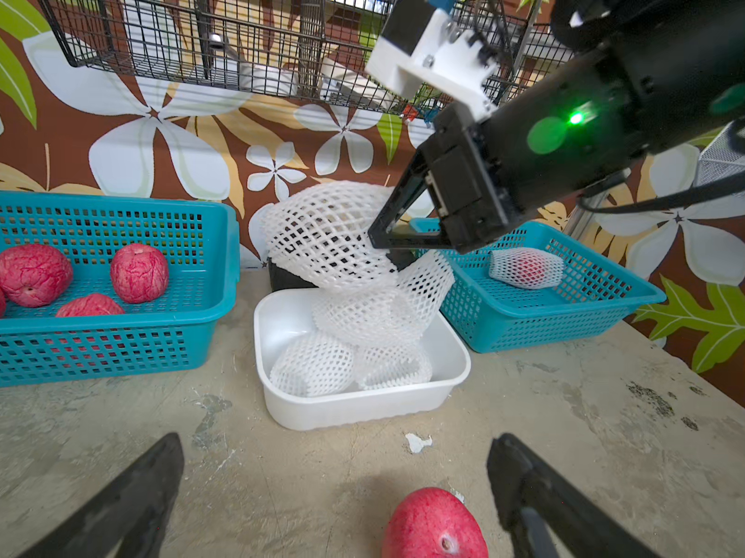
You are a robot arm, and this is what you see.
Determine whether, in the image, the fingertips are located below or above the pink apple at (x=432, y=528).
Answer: The fingertips appear above the pink apple at (x=432, y=528) in the image.
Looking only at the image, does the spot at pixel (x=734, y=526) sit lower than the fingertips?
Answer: Yes.
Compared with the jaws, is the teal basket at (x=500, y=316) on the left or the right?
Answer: Right, judging by the image.
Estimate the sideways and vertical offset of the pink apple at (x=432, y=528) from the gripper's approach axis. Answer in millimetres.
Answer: To line the gripper up with the pink apple at (x=432, y=528) in its own frame, it should move 66 millimetres to the right and 159 millimetres down.
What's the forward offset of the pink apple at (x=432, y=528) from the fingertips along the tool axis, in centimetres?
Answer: 5.9 centimetres more.
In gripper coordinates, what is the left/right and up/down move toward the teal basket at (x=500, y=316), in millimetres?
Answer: Move the gripper 211 millimetres to the right and 141 millimetres down.
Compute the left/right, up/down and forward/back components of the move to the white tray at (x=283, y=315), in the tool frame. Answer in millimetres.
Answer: The TCP reaches the white tray at (x=283, y=315) after a tool-frame translation of 73 millimetres to the left, 142 millimetres down and 284 millimetres forward.
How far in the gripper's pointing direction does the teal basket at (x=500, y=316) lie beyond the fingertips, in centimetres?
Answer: The teal basket at (x=500, y=316) is 27.9 centimetres ahead.
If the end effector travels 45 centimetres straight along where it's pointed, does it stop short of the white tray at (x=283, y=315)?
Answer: No
